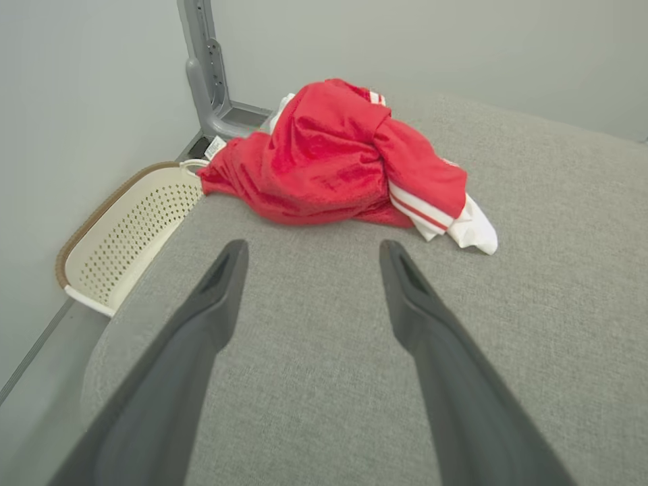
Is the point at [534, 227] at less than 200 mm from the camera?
No
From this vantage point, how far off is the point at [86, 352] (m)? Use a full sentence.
The camera sees the point at [86, 352] at a depth of 0.535 m.
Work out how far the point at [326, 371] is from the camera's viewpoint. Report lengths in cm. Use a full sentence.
From the viewpoint of this photo, the point at [326, 371] is 21.9 cm away.
